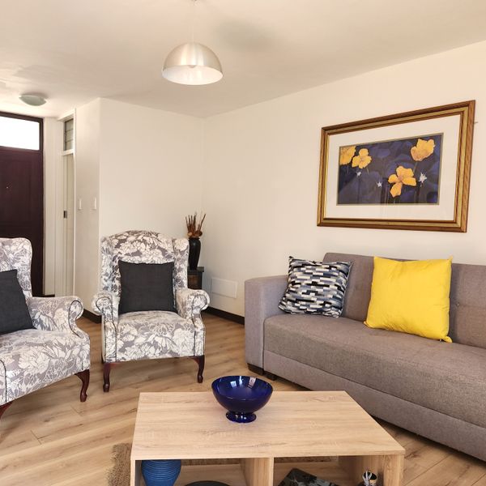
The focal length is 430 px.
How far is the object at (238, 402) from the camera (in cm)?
177.8
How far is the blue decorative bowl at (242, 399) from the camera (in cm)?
177.8
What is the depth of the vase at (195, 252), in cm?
516.6
